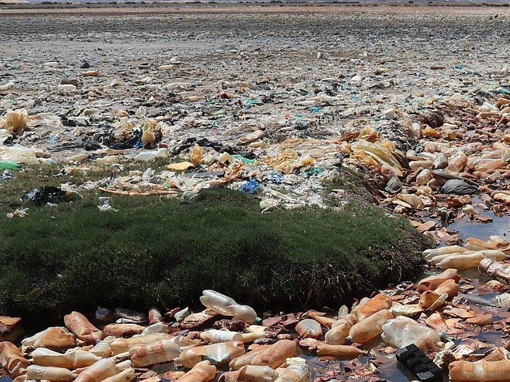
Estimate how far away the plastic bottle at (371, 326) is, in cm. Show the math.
Opposite edges: (349, 338), (394, 316)
Real size ≈ 40.7 cm
Size in the image = √((394 - 349)² + (338 - 316)²) = 50 px
Focal length ≈ 650 px
Distance from the camera = focal length · real size / size in the image = 650 · 40.7 / 50 = 529.1 cm
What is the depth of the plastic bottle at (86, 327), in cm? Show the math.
Opposite edges: (66, 314), (97, 342)
Real size ≈ 34.4 cm
Size in the image = √((97 - 66)² + (342 - 314)²) = 42 px
Distance from the camera = focal length · real size / size in the image = 650 · 34.4 / 42 = 532.4 cm
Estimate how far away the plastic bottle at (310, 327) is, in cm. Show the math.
Opposite edges: (295, 329), (322, 329)
Real size ≈ 22.8 cm
Size in the image = 322 - 295 = 27 px
Distance from the camera = focal length · real size / size in the image = 650 · 22.8 / 27 = 548.9 cm
